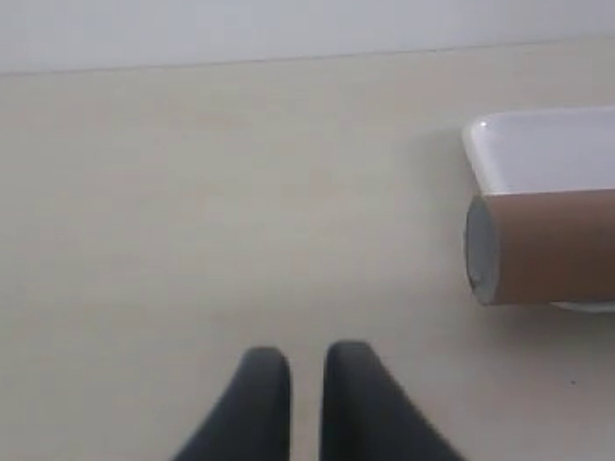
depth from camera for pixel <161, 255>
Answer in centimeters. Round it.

46 centimeters.

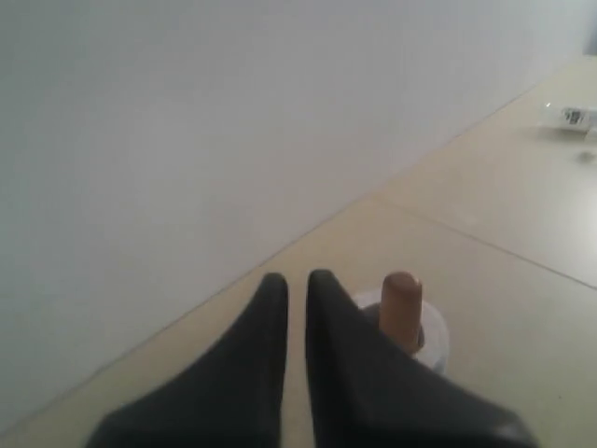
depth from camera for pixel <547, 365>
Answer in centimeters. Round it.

58 centimeters.

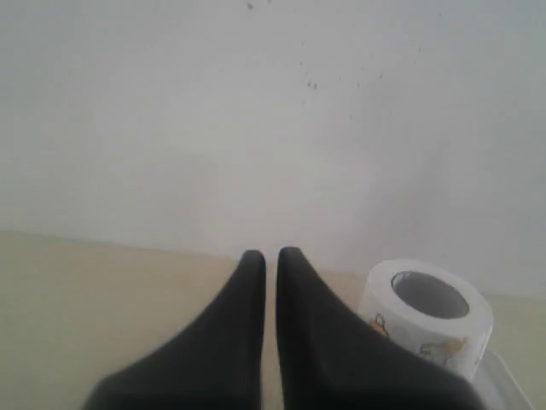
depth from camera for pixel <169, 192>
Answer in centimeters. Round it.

65 centimeters.

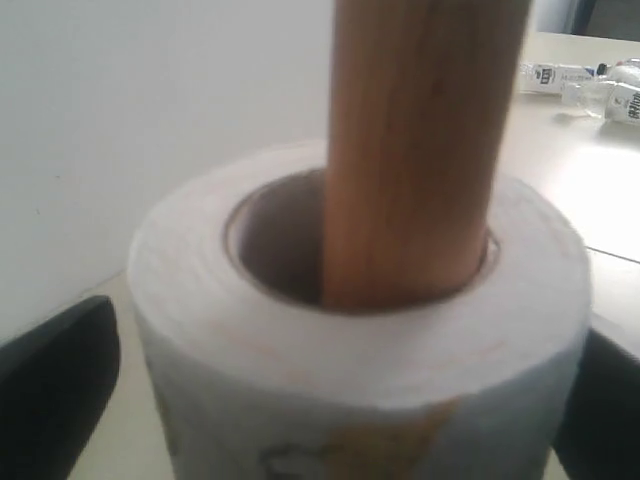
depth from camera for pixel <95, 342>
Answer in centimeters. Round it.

10 centimeters.

